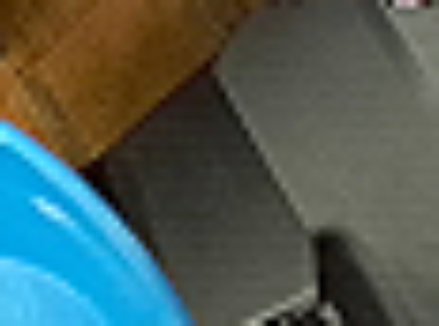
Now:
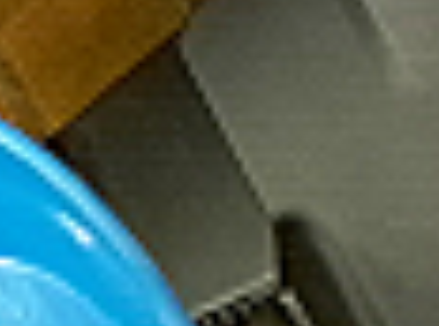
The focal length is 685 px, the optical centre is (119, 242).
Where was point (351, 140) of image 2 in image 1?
[386, 156]
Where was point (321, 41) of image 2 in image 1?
[353, 62]
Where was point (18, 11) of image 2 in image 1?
[59, 43]
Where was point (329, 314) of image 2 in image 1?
out of view
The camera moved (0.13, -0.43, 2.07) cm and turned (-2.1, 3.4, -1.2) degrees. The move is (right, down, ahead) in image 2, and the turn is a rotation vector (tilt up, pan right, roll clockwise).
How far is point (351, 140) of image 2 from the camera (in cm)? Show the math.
Match in image 1: (386, 156)
Lens distortion: small
Corrected for the turn = (386, 156) rotated by (2.1, -3.4, 1.2) degrees = (343, 138)
Parallax in x = 343 - 351 = -8 px, too small to triangulate
Depth ≈ 48.7 cm
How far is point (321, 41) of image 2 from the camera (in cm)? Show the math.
Match in image 1: (353, 62)
Lens distortion: small
Corrected for the turn = (353, 62) rotated by (2.1, -3.4, 1.2) degrees = (314, 43)
Parallax in x = 314 - 321 = -7 px, too small to triangulate
Depth ≈ 48.9 cm
